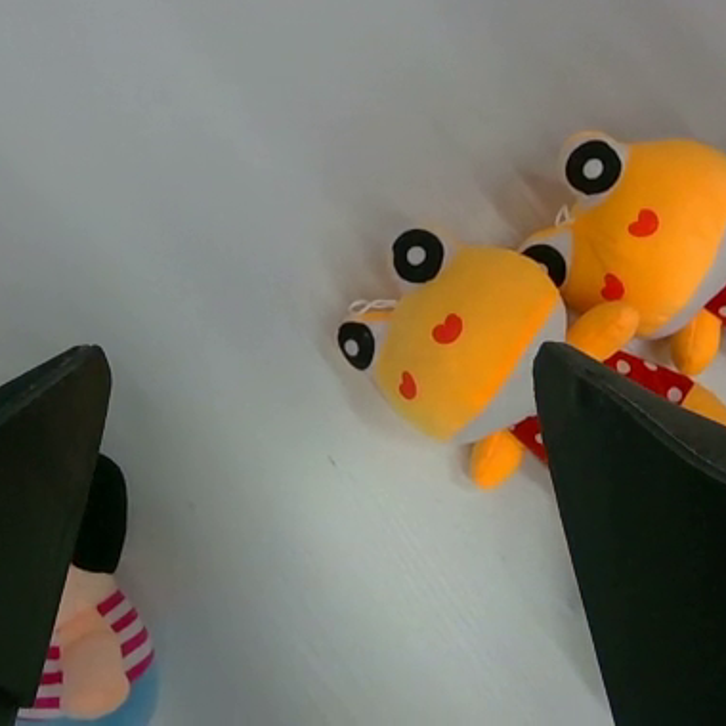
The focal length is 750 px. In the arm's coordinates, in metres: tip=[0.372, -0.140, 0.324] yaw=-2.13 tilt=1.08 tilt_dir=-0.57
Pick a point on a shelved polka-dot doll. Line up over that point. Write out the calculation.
Shelved polka-dot doll: at (683, 239)
Where the gripper would land: (317, 405)
Error right in the picture ≈ 0.187 m
Error up in the picture ≈ 0.079 m
Picture right, in the arm's axes = (cos(yaw), sin(yaw)) = (cos(-2.13), sin(-2.13)) = (-0.531, -0.848)
Picture up, in the arm's axes = (-sin(yaw), cos(yaw)) = (0.848, -0.531)
Move = error right × picture right + error up × picture up = 0.187 × (-0.531, -0.848) + 0.079 × (0.848, -0.531) = (-0.032, -0.201) m
Goal = tip + move = (0.372, -0.140) + (-0.032, -0.201) = (0.340, -0.341) m
Length of the move = √((-0.032)² + (-0.201)²) = 0.204 m
Lined up to begin with (within 0.02 m)? 0.204 ≥ 0.02, so no
